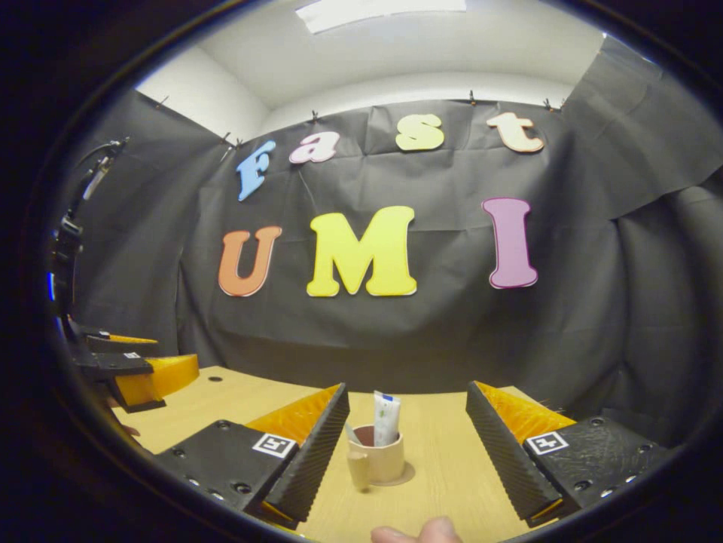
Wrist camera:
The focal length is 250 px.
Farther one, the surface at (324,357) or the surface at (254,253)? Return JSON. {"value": "surface at (254,253)"}
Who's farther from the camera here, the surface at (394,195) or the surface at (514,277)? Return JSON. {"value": "surface at (394,195)"}
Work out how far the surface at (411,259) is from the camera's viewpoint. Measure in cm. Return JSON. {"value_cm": 77.2}
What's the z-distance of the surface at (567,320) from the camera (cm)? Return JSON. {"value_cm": 52.0}
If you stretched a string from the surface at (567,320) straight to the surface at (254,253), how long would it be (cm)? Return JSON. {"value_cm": 117.1}
